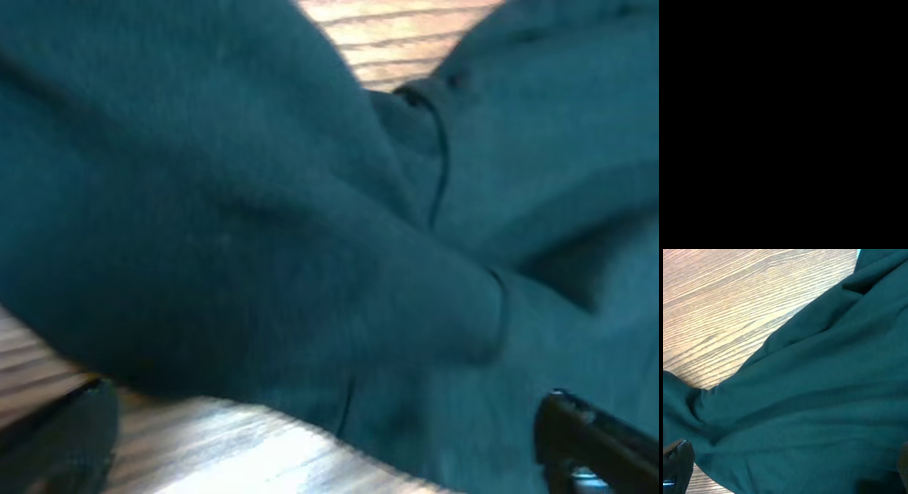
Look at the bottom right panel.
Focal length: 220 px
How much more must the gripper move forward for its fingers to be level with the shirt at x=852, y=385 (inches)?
6.4 in

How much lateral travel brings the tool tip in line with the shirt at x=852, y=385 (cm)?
right: 6.7 cm

